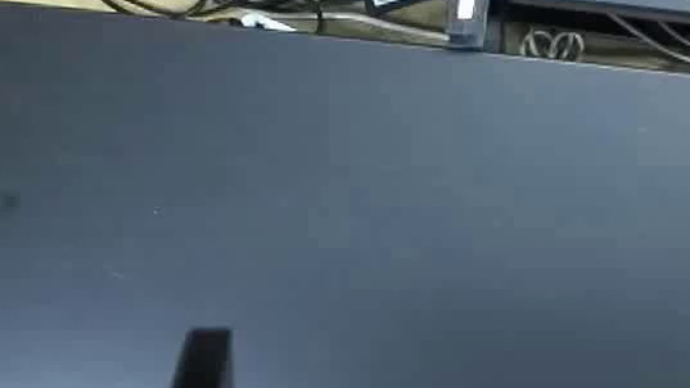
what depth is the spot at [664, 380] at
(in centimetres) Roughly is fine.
51 centimetres

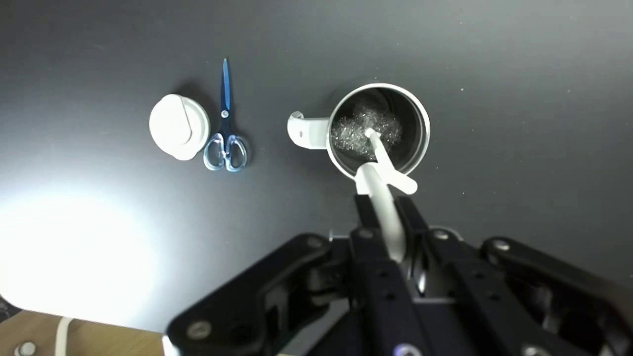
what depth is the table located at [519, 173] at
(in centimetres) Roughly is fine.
53 centimetres

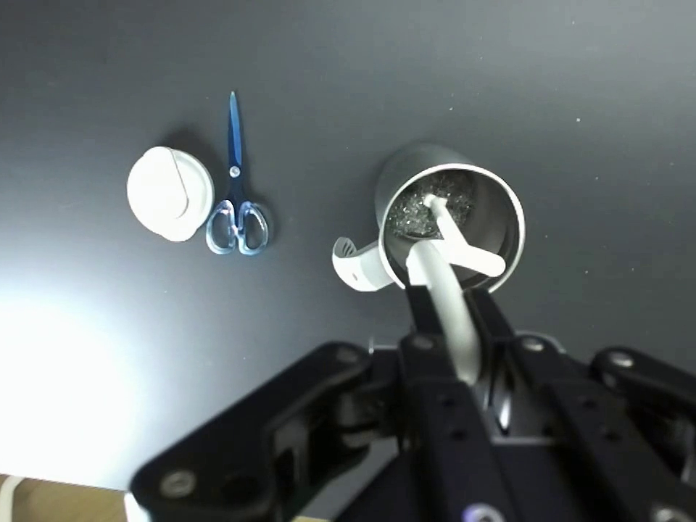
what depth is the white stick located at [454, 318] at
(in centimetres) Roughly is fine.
15 centimetres

